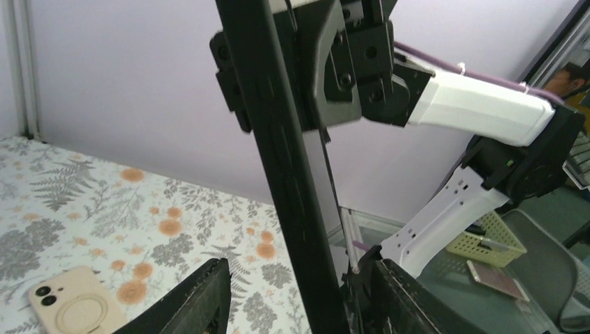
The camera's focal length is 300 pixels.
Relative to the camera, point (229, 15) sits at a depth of 0.07 metres.
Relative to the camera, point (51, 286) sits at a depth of 0.42 metres.
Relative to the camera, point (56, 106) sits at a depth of 0.67 metres.
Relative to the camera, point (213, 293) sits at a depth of 0.08 metres.
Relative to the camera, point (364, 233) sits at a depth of 0.79 metres.
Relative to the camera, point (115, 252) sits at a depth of 0.51 metres.
